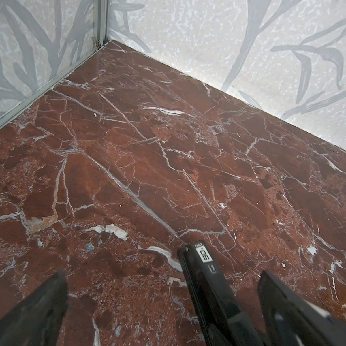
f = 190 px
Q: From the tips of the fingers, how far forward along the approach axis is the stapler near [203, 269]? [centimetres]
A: 9.2
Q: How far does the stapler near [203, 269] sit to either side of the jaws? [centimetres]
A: 5.0 to the right
